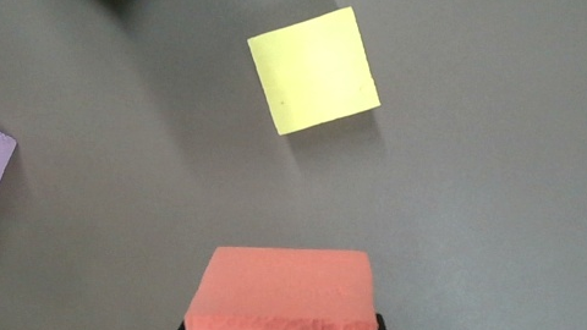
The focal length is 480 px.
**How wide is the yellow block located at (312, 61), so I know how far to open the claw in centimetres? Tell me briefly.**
The yellow block located at (312, 61) has a width of 6.2 cm.

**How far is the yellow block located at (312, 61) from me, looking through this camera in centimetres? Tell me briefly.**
The yellow block located at (312, 61) sits 27.4 cm from the camera.

